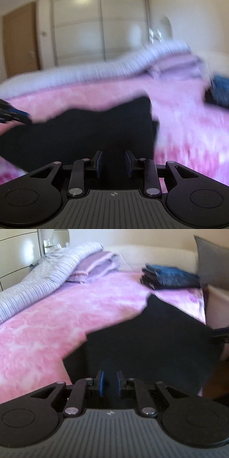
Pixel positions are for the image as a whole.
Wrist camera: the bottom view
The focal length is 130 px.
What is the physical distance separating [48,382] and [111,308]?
0.372 metres

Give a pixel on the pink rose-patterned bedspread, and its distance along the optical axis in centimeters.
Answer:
(46, 327), 43.7 centimeters

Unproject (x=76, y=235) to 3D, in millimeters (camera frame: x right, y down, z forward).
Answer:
(-428, -1247, 1043)

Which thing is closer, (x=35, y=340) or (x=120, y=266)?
(x=35, y=340)

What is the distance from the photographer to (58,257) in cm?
83.3

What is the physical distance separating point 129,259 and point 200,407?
124.0 centimetres

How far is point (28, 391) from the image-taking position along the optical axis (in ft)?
0.752

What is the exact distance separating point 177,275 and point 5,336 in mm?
947

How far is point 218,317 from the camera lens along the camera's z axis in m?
0.696

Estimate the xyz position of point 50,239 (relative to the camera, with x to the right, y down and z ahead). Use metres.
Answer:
(-0.959, -1.576, 1.294)

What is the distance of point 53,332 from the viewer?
0.407 m

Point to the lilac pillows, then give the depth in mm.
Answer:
[95, 267], 909 mm

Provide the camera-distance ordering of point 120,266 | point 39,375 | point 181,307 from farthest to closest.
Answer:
point 120,266 > point 181,307 > point 39,375

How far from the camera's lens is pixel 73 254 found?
2.643 ft

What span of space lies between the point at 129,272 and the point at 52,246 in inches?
54.10

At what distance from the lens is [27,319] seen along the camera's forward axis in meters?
0.510

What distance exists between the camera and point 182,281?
62.9 cm

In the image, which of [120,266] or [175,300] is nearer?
[175,300]

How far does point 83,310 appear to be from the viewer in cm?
52.0

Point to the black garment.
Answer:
[157,343]
